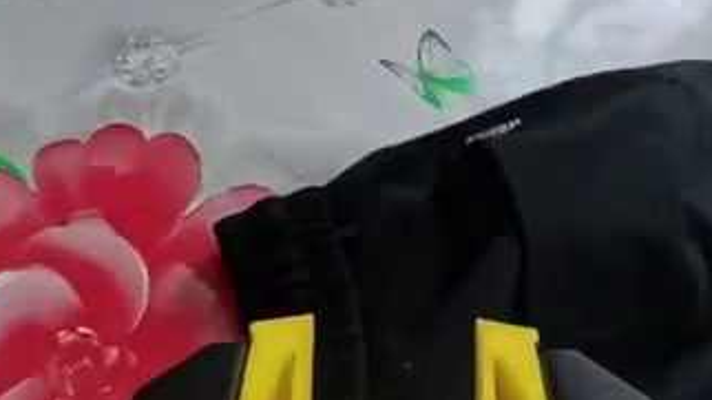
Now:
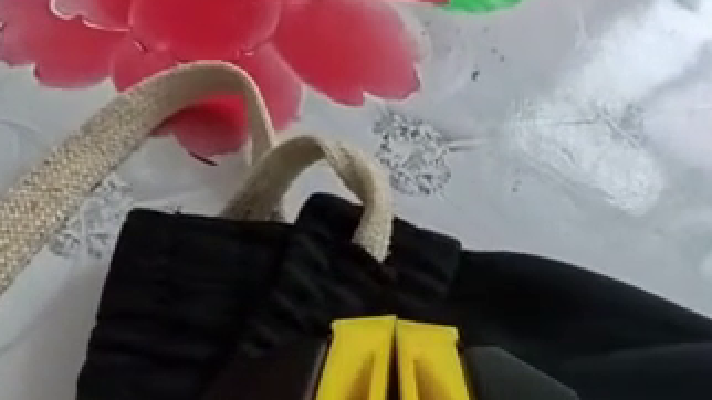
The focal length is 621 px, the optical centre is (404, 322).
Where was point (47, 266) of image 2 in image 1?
out of view
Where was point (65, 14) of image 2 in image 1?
out of view
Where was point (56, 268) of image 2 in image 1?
out of view
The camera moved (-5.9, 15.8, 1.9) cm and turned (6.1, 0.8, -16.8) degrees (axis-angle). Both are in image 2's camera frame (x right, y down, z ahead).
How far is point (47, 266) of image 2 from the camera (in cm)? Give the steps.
In image 1: out of view, so can't triangulate
Depth by eye ≈ 17.0 cm
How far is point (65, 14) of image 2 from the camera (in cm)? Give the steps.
In image 1: out of view, so can't triangulate
Depth by eye ≈ 19.2 cm
